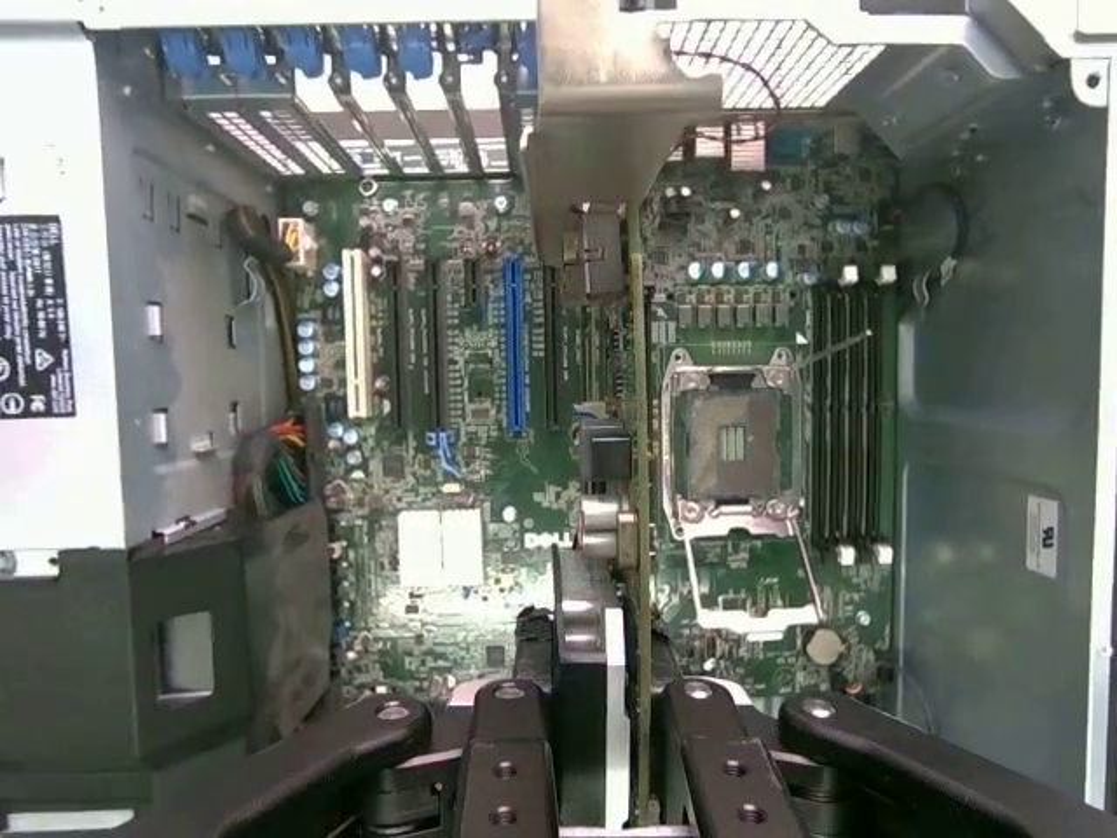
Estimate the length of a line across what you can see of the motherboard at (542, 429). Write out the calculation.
Real size: about 30.2 cm
Edge pixels: (328, 446), (891, 403)
Size in pixels = sqrt((891 - 328)^2 + (446 - 403)^2) = 565 px
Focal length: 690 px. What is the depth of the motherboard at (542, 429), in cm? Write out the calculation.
Depth = focal length * real size / size in pixels = 690 * 30.2 / 565 = 36.9 cm
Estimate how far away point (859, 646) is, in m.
0.379
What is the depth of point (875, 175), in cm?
36.3
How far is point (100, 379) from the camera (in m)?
0.219
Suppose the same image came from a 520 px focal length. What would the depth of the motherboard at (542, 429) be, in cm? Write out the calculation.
Depth = focal length * real size / size in pixels = 520 * 30.2 / 565 = 27.8 cm
